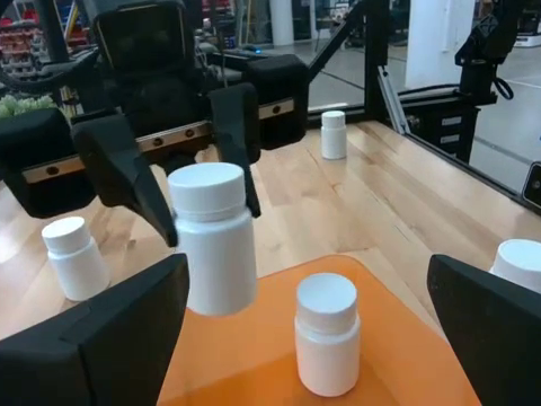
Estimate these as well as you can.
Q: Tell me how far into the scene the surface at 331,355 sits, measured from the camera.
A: 21.9 centimeters
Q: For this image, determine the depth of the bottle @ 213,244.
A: 16.2 centimeters
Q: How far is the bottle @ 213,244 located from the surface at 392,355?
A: 17.3 centimeters
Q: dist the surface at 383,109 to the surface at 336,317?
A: 62.4 centimeters
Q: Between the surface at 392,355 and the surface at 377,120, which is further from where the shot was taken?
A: the surface at 377,120
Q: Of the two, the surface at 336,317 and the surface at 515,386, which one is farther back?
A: the surface at 336,317
